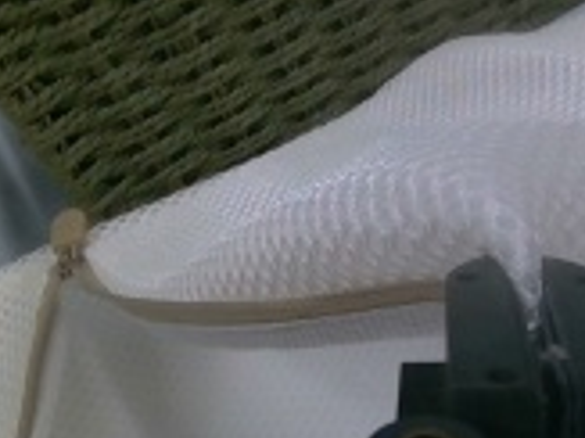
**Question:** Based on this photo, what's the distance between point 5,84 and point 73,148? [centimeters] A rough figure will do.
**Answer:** 3 centimeters.

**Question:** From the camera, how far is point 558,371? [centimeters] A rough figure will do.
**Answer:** 8 centimeters.

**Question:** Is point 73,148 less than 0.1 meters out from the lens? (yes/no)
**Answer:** No.

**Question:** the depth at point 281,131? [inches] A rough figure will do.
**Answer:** 12 inches.

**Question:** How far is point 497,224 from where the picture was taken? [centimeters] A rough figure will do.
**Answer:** 14 centimeters.

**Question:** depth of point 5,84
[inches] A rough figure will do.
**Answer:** 10 inches.

